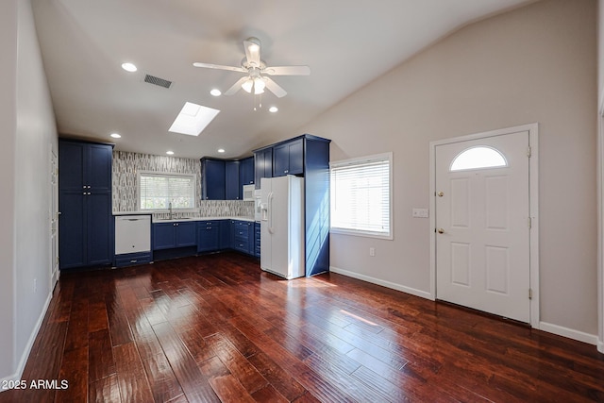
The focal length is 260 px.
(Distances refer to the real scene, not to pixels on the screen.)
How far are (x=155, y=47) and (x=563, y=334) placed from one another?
512 centimetres

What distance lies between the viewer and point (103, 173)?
16.2ft

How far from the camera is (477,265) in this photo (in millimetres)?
3014

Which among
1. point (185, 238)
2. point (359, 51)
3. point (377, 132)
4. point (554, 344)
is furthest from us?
point (185, 238)

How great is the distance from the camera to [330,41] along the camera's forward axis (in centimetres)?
304

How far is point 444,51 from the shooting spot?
3.24 metres

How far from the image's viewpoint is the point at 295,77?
146 inches

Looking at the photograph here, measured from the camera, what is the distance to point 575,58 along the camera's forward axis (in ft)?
7.88

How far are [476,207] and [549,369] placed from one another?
1.61 metres

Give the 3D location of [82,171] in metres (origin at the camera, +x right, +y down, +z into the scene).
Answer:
(-4.03, -0.55, 4.73)

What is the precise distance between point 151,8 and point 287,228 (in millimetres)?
3129

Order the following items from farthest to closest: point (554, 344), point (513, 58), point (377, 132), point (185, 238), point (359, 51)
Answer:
point (185, 238) → point (377, 132) → point (359, 51) → point (513, 58) → point (554, 344)

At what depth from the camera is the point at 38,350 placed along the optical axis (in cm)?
219

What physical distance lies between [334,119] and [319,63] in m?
1.20

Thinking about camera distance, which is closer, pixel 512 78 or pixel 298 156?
pixel 512 78

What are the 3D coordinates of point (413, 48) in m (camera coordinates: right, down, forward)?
(1.45, -1.99, 3.35)

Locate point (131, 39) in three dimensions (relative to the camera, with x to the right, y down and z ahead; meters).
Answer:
(-1.81, -1.73, 2.75)

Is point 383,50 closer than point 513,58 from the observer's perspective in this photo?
No

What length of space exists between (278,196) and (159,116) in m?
2.49

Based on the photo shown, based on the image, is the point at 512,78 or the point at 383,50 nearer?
the point at 512,78

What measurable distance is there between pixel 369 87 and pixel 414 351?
140 inches

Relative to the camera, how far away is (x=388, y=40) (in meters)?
3.14

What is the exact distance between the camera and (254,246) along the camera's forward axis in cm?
570
